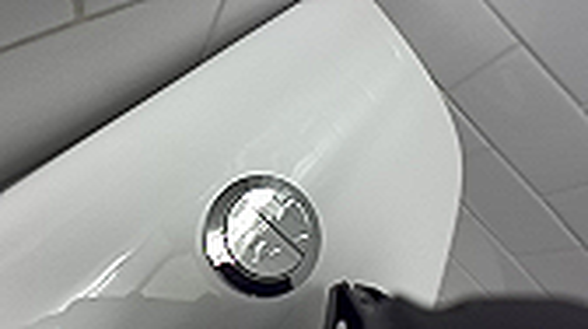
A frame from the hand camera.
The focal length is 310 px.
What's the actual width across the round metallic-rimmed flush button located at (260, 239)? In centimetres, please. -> around 6.0 cm
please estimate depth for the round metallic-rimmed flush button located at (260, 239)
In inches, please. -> around 6.1 in
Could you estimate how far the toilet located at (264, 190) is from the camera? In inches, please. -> around 6.6 in
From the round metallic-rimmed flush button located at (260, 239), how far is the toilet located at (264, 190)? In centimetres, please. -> around 2.6 cm
